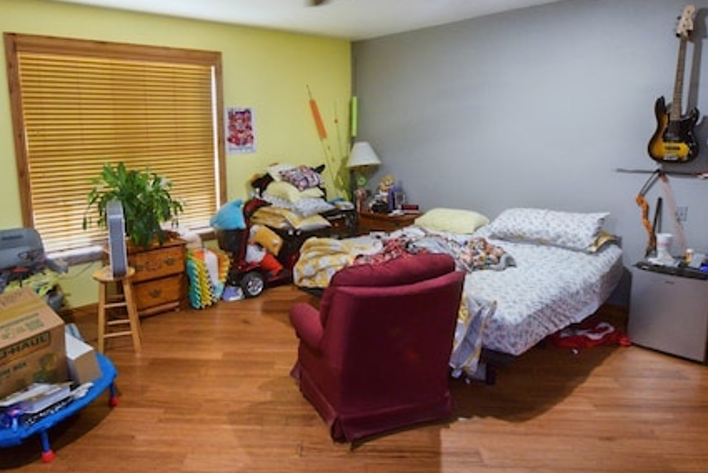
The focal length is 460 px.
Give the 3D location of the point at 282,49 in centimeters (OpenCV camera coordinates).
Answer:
(-76, -194, 459)

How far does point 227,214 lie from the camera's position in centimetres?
418

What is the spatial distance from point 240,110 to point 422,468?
3.46 metres

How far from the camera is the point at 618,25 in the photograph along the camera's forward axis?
3.54 m

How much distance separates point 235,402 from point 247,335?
0.84 metres

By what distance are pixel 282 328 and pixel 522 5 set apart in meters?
3.27

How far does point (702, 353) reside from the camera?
329 cm

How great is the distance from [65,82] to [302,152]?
239 cm

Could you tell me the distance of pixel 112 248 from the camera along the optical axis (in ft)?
9.68

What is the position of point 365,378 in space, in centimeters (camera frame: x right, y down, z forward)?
(4, 67, 228)

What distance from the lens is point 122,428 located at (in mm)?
2365

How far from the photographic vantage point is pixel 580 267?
334 cm

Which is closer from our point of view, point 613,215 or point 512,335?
point 512,335

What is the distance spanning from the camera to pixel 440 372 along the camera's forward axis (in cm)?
247

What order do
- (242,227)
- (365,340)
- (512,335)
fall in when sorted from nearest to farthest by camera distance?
(365,340)
(512,335)
(242,227)

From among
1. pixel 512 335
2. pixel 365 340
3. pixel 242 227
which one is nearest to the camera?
pixel 365 340

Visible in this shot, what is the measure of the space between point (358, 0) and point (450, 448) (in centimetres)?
310

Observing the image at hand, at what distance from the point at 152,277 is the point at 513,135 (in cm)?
331

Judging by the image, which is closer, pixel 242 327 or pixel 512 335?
pixel 512 335

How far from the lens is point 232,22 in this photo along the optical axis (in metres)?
4.03

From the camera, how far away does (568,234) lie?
3651 mm

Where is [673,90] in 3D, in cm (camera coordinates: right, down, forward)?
(216, -101, 337)

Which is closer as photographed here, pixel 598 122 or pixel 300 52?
pixel 598 122
